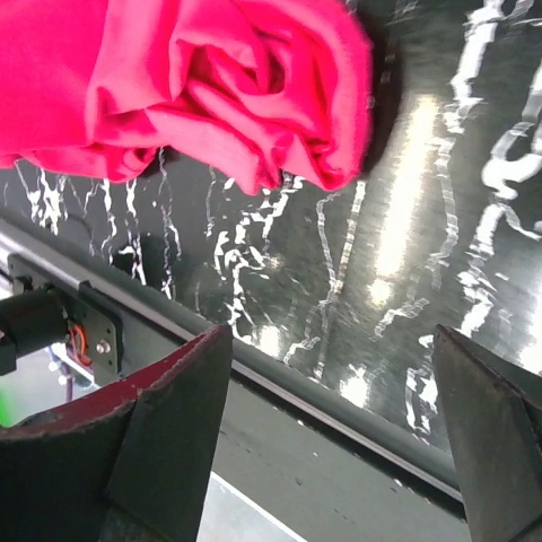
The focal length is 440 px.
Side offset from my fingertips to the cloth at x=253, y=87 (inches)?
1.6 in to the left.
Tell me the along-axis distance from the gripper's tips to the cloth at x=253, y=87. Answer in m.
0.148 m.
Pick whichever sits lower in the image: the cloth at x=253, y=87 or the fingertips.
The fingertips.
